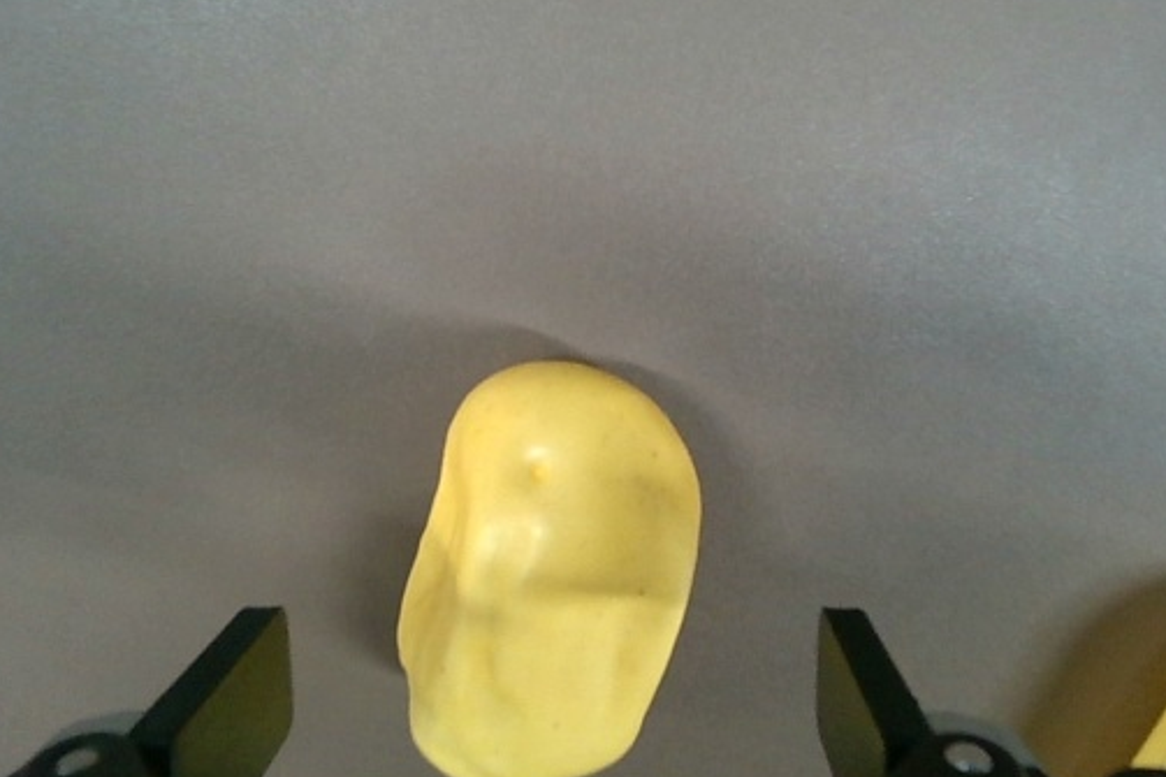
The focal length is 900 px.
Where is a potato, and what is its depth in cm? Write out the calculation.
Location: (555, 601)
Edge pixels: (418, 545), (682, 618)
Size in the image = √((682 − 418)² + (618 − 545)²) = 274 px
Real size ≈ 6.0 cm
Distance = focal length × real size ÷ size in the image = 900 × 6.0 ÷ 274 = 19.7 cm
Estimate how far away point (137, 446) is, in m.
0.212
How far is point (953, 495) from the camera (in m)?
0.223
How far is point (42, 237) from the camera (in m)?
0.200
